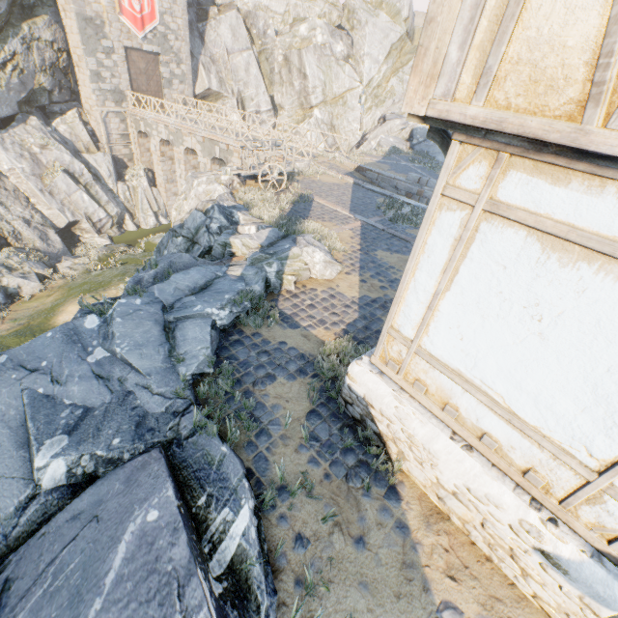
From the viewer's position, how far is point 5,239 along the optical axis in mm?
19391

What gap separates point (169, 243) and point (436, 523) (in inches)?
396

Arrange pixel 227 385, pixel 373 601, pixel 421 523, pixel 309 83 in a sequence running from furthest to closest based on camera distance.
1. pixel 309 83
2. pixel 227 385
3. pixel 421 523
4. pixel 373 601

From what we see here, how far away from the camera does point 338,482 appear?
4.03m

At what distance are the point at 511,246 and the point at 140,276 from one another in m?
6.68

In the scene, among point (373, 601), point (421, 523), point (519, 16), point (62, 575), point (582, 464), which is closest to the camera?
point (519, 16)

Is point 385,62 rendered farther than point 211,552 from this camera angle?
Yes

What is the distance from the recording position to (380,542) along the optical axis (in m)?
3.56

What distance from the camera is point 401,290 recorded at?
3684mm

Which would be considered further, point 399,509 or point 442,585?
point 399,509

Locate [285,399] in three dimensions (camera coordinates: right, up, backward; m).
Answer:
(-0.38, -1.44, -4.95)

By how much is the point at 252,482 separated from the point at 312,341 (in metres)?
2.82

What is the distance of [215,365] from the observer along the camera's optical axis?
17.4 feet

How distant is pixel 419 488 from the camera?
412 centimetres

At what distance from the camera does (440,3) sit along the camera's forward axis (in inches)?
94.3

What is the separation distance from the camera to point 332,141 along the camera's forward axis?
111 feet

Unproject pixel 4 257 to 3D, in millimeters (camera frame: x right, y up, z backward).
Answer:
(-17855, 3028, -18109)

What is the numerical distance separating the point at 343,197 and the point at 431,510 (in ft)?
41.9

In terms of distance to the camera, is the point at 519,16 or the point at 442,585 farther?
the point at 442,585

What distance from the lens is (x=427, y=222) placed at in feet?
10.4

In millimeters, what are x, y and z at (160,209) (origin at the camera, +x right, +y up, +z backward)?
(-13356, 9006, -27844)

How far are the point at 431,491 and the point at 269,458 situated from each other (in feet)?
7.01

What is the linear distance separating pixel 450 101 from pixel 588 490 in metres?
3.62
